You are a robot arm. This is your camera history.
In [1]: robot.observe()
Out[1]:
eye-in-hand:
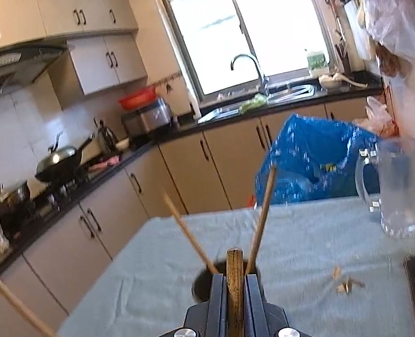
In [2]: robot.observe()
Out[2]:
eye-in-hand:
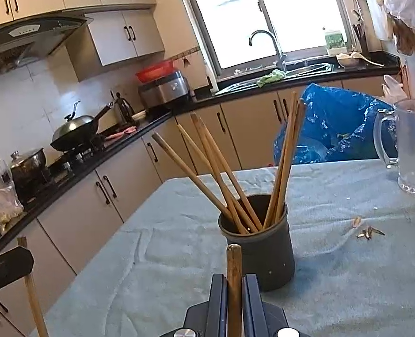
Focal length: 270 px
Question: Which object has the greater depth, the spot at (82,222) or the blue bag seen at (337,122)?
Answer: the spot at (82,222)

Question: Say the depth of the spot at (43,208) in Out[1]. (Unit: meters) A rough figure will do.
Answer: 1.19 m

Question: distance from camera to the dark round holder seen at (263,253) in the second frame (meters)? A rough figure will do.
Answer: 0.28 m

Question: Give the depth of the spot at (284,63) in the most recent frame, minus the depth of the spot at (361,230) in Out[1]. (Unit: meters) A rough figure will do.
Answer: 1.35 m

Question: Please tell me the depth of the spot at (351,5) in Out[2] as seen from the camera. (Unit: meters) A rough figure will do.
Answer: 1.41 m

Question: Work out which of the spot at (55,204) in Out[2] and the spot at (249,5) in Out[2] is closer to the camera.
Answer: the spot at (55,204) in Out[2]

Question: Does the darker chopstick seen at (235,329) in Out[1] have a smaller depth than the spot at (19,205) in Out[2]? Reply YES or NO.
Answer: YES

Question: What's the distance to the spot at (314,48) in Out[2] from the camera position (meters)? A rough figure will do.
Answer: 1.78 m

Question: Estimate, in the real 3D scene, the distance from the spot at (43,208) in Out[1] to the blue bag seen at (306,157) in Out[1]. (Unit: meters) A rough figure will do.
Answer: 1.22 m

